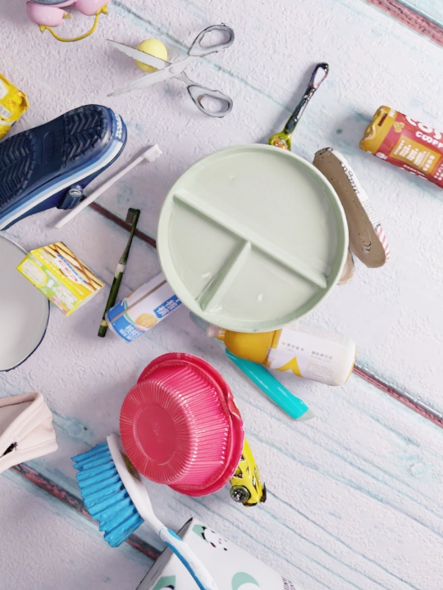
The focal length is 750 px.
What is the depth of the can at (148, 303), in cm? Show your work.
Edge pixels: (112, 331), (171, 287)
True size ≈ 9.6 cm
Size in the image = √((171 - 112)² + (331 - 287)²) = 74 px
Distance from the camera = focal length · true size / size in the image = 750 · 9.6 / 74 = 97.3 cm
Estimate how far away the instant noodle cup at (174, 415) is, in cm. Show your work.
Edge pixels: (183, 353), (183, 494)
True size ≈ 18.4 cm
Size in the image = 494 - 353 = 141 px
Distance from the camera = focal length · true size / size in the image = 750 · 18.4 / 141 = 97.9 cm
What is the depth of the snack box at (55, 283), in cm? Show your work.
Edge pixels: (32, 249), (86, 302)
True size ≈ 9.7 cm
Size in the image = √((86 - 32)² + (302 - 249)²) = 76 px
Distance from the camera = focal length · true size / size in the image = 750 · 9.7 / 76 = 95.7 cm
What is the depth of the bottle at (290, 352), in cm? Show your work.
Edge pixels: (209, 326), (353, 366)
True size ≈ 19.2 cm
Size in the image = √((353 - 209)² + (366 - 326)²) = 149 px
Distance from the camera = focal length · true size / size in the image = 750 · 19.2 / 149 = 96.6 cm
